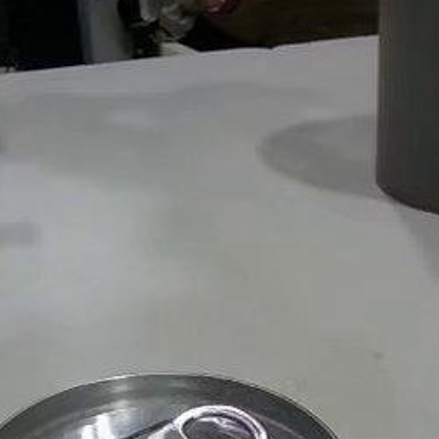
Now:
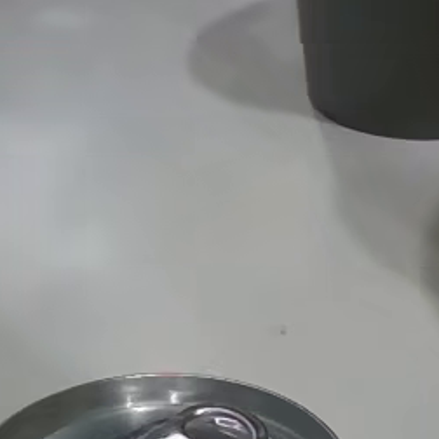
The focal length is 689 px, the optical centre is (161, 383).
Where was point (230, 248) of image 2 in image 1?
[328, 288]
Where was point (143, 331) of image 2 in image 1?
[251, 345]
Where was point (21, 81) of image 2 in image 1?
[99, 156]
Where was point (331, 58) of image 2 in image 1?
[414, 145]
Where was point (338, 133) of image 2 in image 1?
[415, 213]
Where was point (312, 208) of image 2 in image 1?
[403, 264]
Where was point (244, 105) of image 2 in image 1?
[320, 188]
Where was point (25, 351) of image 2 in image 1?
[129, 351]
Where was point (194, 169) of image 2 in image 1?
[280, 229]
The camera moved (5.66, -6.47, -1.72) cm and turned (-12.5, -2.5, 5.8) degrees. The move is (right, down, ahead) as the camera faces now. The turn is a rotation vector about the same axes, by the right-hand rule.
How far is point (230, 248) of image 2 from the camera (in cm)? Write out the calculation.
Same point in image 1: (328, 288)
Lens distortion: small
With the camera's turn undone = (328, 288) rotated by (12.5, 2.5, -5.8) degrees = (352, 106)
Disparity in y = 106 - 248 = -142 px
Pixels from centre = 106 - 383 = -277 px
Depth = (focal length * move down - pixels from centre * move ahead) / disparity = (689 * (-6.47) - (-277) * (-1.72)) / (-142) = (-4457.83 - 476.44) / (-142) = -4934.27 / (-142) = 34.7 cm
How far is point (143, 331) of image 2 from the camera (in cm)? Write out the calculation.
Same point in image 1: (251, 345)
Lens distortion: small
With the camera's turn undone = (251, 345) rotated by (12.5, 2.5, -5.8) degrees = (274, 178)
Disparity in y = 178 - 331 = -153 px
Pixels from centre = 178 - 383 = -205 px
Depth = (focal length * move down - pixels from centre * move ahead) / disparity = (689 * (-6.47) - (-205) * (-1.72)) / (-153) = (-4457.83 - 352.6) / (-153) = -4810.43 / (-153) = 31.4 cm
